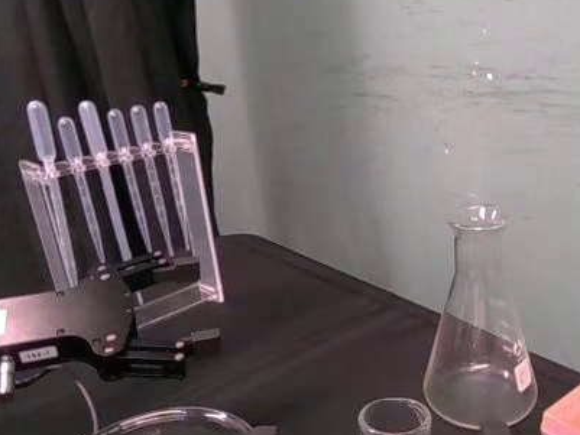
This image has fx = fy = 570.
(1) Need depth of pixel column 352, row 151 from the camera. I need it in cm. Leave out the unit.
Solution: 107.5
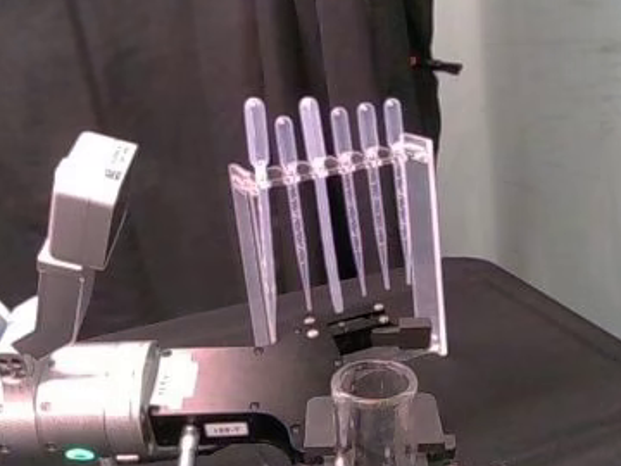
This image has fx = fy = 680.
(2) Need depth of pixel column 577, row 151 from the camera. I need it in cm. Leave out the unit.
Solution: 104.2
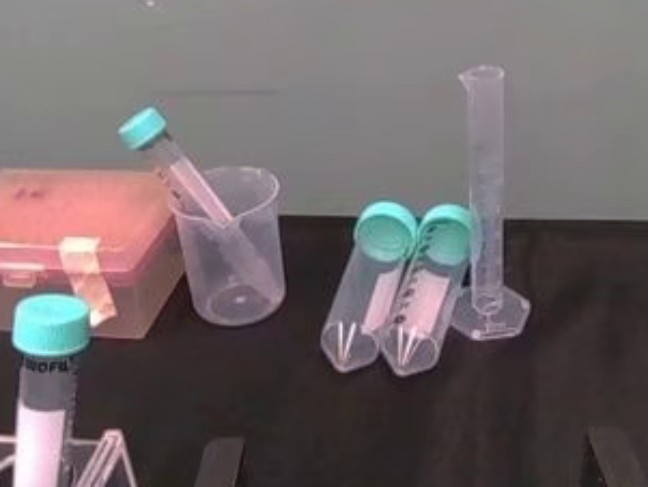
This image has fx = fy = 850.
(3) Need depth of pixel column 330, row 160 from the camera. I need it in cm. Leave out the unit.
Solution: 82.1
